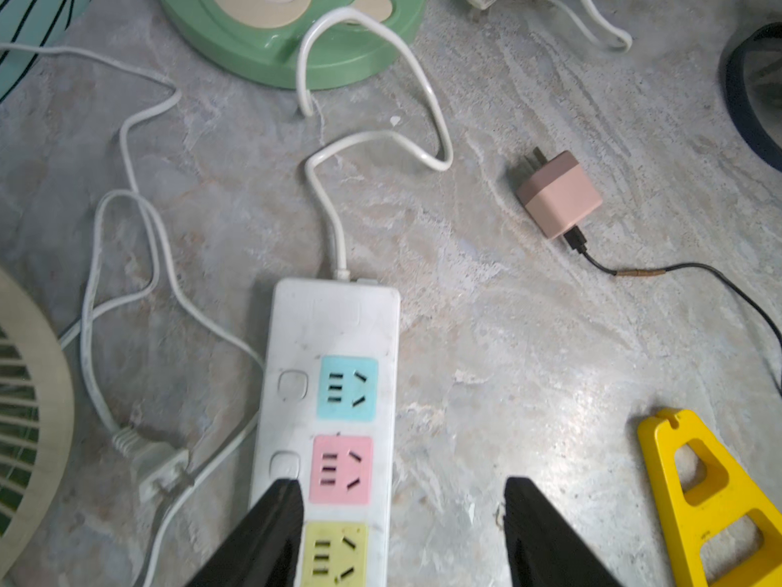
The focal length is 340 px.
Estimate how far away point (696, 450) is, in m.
0.24
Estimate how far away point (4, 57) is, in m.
0.24
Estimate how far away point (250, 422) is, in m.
0.21
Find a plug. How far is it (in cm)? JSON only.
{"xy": [559, 196], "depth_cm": 23.8}
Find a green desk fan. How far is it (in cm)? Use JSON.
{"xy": [246, 34], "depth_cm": 23.4}
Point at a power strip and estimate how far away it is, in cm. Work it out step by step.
Pixel: (326, 410)
Edge pixels: (257, 436), (392, 442)
Size in pixels = √((392 - 257)² + (442 - 436)²) = 135 px
True size ≈ 7.6 cm
Distance from the camera = focal length · true size / size in pixels = 340 · 7.6 / 135 = 19.1 cm
